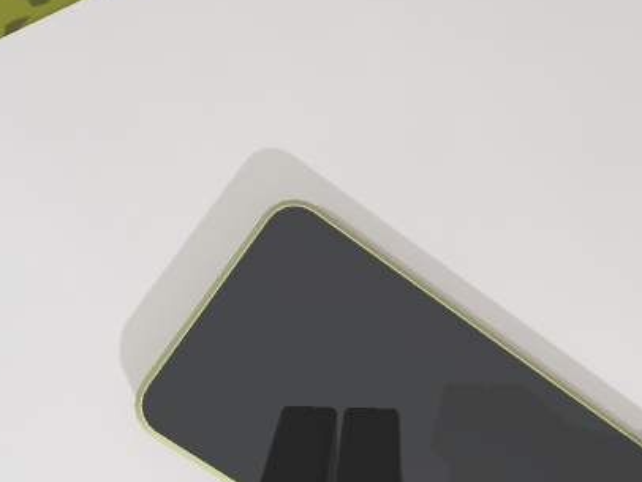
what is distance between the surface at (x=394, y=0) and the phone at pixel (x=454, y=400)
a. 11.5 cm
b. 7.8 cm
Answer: a
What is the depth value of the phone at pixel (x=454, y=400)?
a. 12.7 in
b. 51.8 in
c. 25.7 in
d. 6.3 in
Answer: d
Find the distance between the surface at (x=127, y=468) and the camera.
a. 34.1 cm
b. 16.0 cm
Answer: b
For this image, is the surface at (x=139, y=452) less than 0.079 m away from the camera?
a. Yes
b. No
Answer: b
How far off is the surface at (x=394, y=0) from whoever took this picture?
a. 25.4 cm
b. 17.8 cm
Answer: b
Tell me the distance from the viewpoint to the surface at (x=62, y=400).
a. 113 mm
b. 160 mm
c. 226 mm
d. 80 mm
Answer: b
